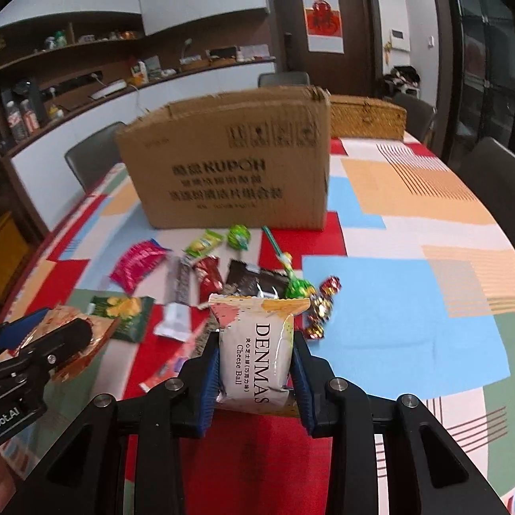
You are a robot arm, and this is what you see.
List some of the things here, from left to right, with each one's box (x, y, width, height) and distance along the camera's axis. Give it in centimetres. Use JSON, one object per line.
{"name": "black chair", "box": [65, 122, 61, 70], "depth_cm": 71.6}
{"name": "dark green snack packet", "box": [88, 296, 66, 47], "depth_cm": 22.2}
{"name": "pink candy packet", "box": [110, 239, 60, 57], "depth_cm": 25.1}
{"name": "cardboard box", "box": [116, 86, 214, 144], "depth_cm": 21.8}
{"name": "red wrapped candy", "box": [193, 256, 30, 53], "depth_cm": 23.4}
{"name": "black snack packet", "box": [226, 260, 62, 38], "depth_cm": 21.5}
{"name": "green wrapped candy", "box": [227, 225, 24, 26], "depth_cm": 26.1}
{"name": "black chair", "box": [258, 71, 52, 16], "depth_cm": 131.2}
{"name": "green lollipop", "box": [262, 226, 54, 73], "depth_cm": 20.4}
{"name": "gold wrapped candy", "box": [303, 276, 38, 64], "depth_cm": 19.2}
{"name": "wicker basket", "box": [331, 95, 75, 45], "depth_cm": 46.3}
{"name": "black chair", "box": [390, 93, 46, 49], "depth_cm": 52.4}

